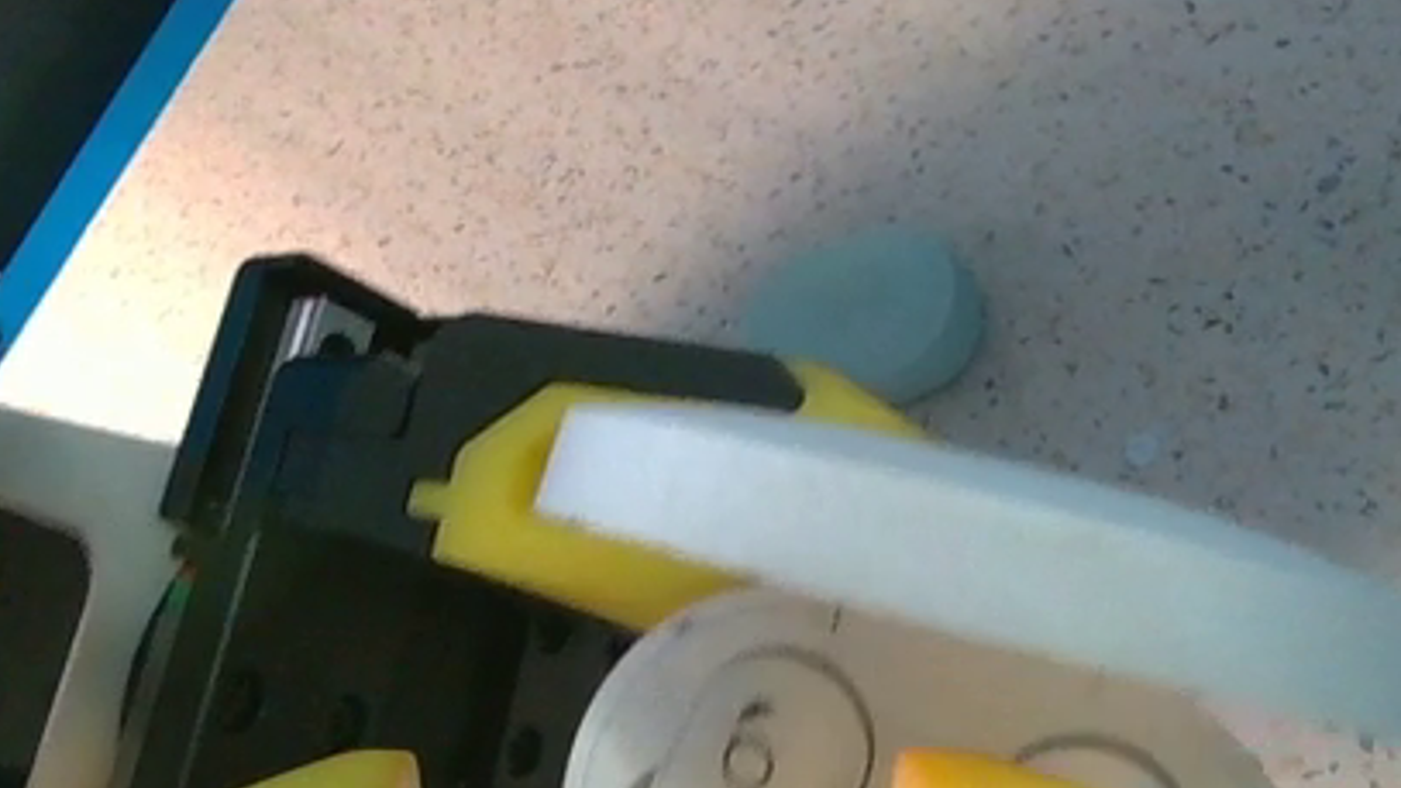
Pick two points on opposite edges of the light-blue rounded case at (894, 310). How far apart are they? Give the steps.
Real size ≈ 5.4 cm
Endpoints: (779, 265), (980, 345)
Size in pixels = √((980 - 779)² + (345 - 265)²) = 216 px
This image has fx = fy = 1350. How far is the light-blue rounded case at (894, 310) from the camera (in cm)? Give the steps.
Distance from the camera = focal length × real size / size in pixels = 1350 × 5.4 / 216 = 33.8 cm
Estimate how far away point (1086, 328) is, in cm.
31.7
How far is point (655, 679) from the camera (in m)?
0.11
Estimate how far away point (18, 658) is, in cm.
11.3
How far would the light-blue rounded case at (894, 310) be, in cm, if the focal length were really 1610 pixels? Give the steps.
Distance from the camera = focal length × real size / size in pixels = 1610 × 5.4 / 216 = 40.2 cm
